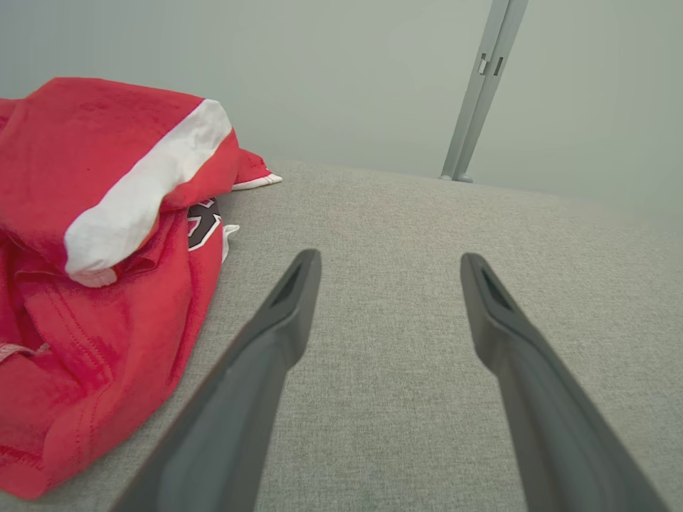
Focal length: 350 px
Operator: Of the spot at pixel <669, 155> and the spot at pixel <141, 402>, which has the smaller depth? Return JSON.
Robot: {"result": "spot at pixel <141, 402>"}
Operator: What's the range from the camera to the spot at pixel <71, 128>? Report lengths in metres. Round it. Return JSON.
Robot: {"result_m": 0.23}
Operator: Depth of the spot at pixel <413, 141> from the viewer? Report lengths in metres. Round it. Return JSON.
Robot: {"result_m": 0.71}
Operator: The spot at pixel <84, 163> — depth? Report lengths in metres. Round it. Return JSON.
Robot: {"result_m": 0.22}
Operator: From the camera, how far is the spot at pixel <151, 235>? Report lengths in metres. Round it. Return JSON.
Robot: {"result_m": 0.21}
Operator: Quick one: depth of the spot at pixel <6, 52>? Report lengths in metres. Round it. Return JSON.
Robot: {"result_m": 0.60}
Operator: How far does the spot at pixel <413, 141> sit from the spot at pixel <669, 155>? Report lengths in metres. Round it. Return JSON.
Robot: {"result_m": 0.65}
